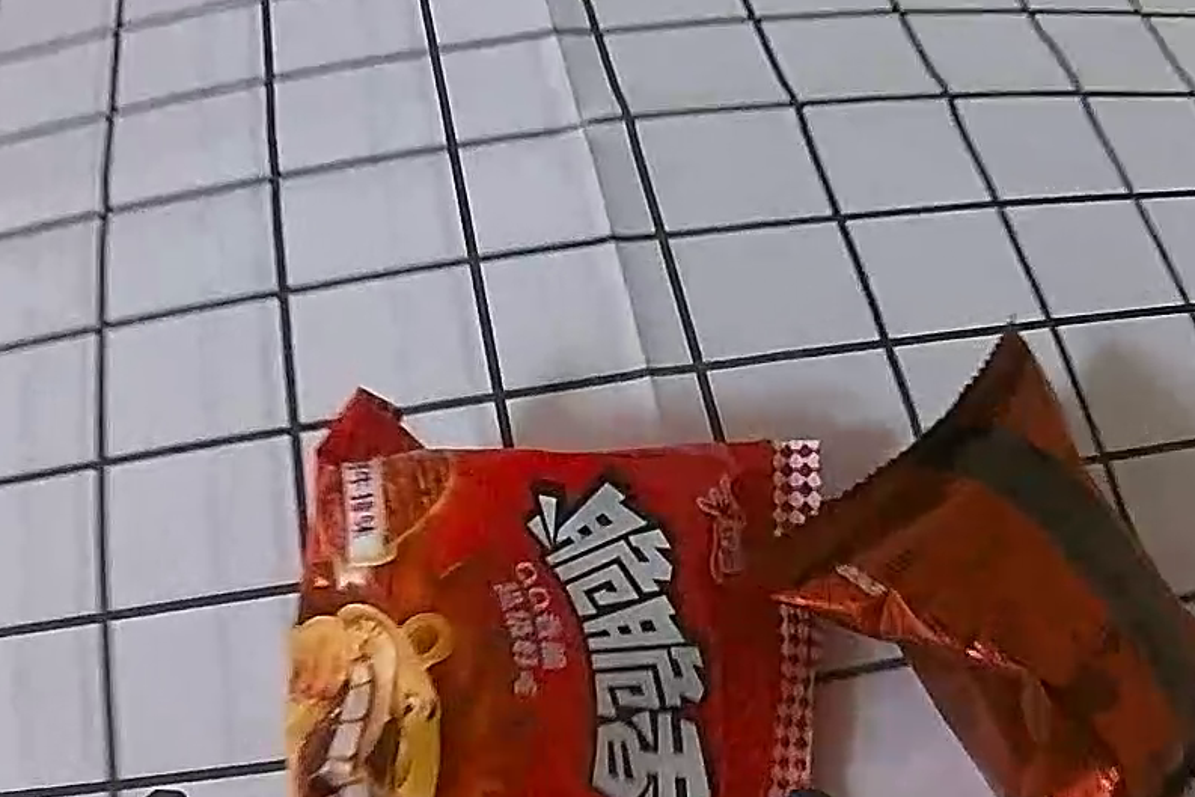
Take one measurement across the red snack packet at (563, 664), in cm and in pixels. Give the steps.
Actual span ≈ 10.2 cm
Edge pixels: (293, 637), (810, 690)
Span in the image = √((810 - 293)² + (690 - 637)²) = 520 px
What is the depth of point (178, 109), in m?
0.295
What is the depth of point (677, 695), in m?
0.205
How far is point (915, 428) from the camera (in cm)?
25.0
